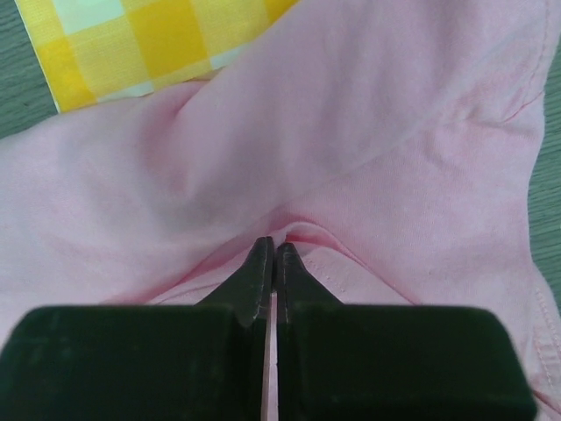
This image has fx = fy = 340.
Distance from the claw tips to the pink cloth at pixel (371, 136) is estimated at 6.2 centimetres.
